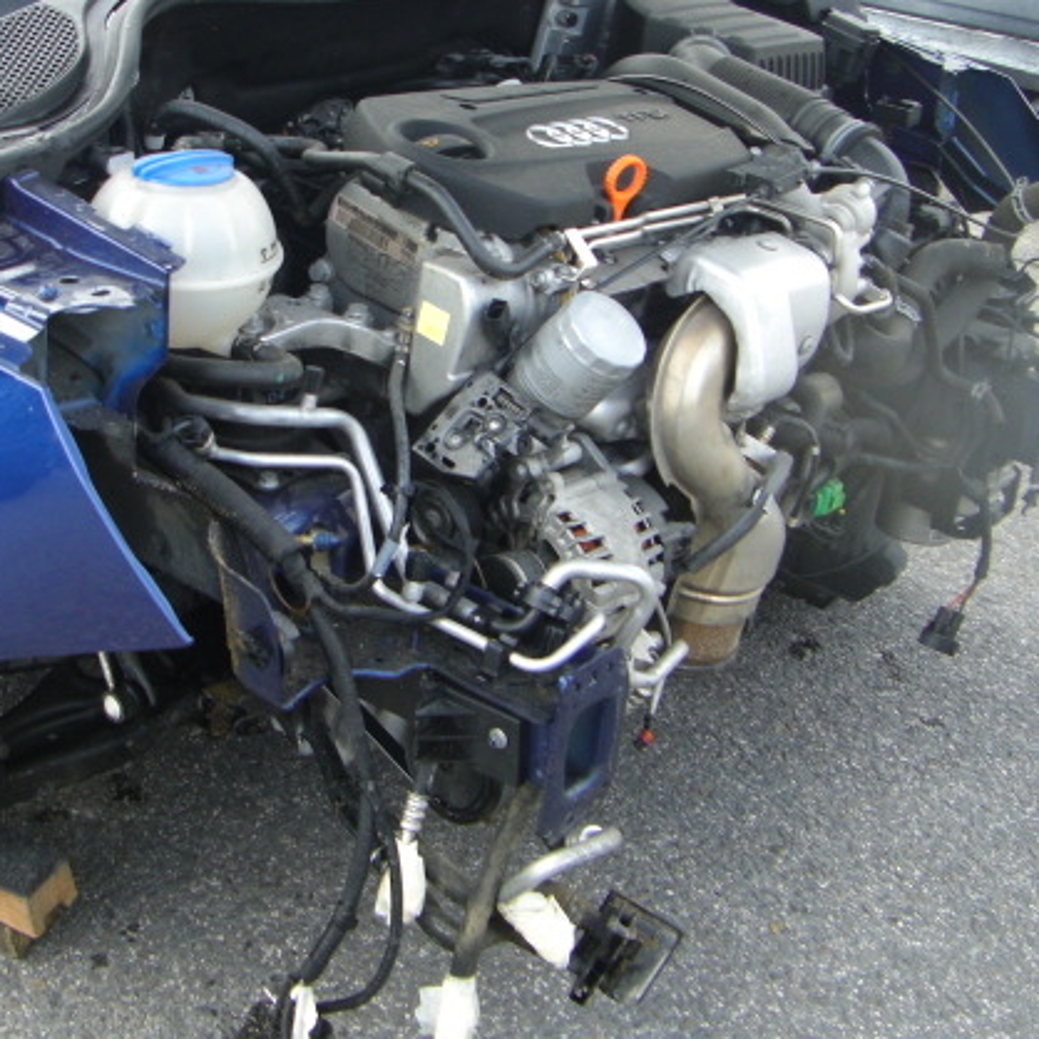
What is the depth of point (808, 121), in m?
1.748
